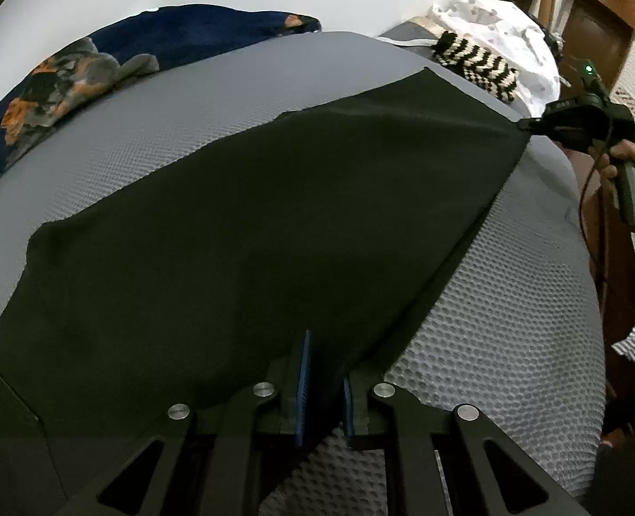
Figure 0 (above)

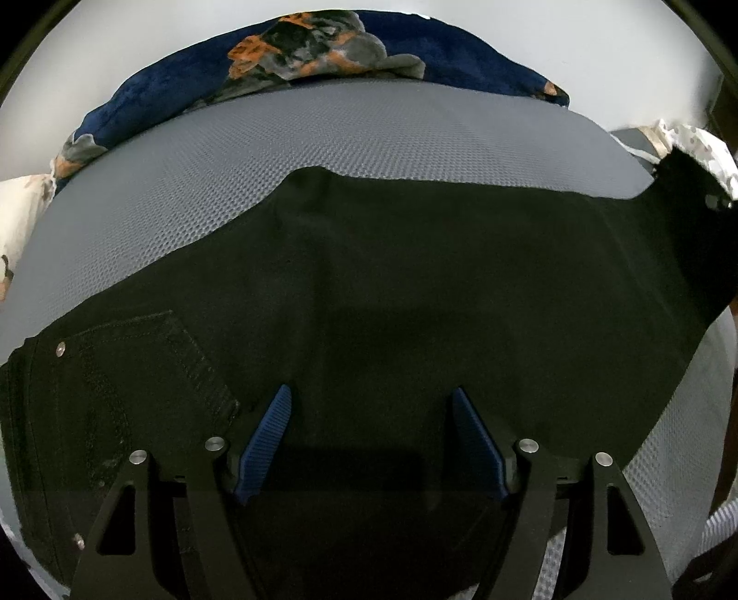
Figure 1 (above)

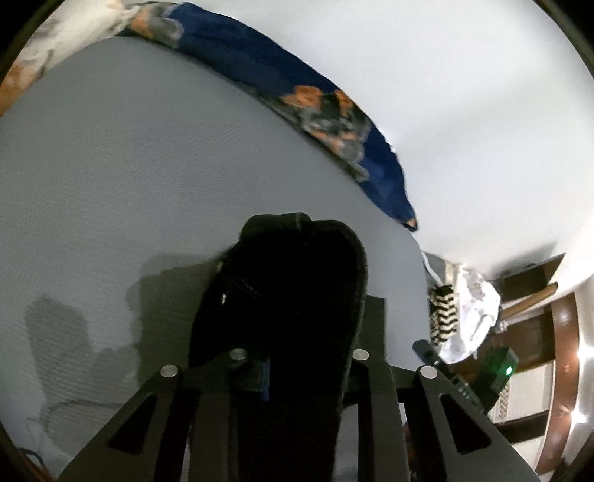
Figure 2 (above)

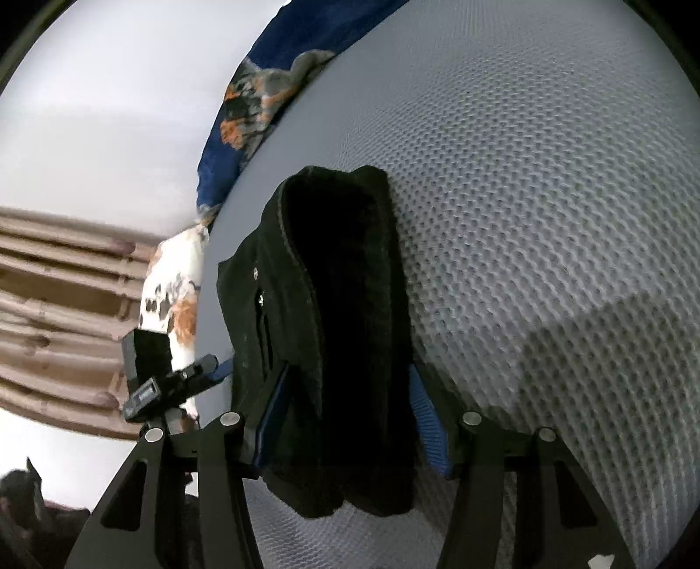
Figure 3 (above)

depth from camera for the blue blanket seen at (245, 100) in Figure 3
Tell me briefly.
Somewhere near 361 mm.
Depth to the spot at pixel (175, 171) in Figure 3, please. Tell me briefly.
The spot at pixel (175, 171) in Figure 3 sits about 629 mm away.
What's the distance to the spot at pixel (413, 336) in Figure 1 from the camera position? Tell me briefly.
130 mm from the camera.
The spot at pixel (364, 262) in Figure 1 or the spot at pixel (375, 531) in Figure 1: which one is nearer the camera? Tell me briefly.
The spot at pixel (375, 531) in Figure 1, it seems.
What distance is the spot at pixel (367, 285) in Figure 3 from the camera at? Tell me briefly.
That's 124 mm.
